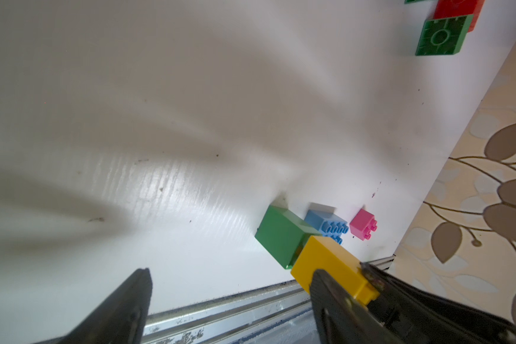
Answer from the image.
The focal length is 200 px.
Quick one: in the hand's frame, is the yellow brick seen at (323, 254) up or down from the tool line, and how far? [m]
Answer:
The up/down move of the end effector in its own frame that lines it up with the yellow brick seen at (323, 254) is 0.025 metres down.
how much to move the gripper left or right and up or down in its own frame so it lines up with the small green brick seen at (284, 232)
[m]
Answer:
The gripper should go 0.043 metres to the right and 0.029 metres down.
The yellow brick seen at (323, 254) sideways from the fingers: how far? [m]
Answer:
0.064 metres to the right, roughly.
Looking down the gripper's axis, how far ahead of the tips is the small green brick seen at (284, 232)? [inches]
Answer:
2.3 inches ahead.
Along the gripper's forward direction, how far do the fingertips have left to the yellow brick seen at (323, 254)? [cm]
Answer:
It's 3.5 centimetres.
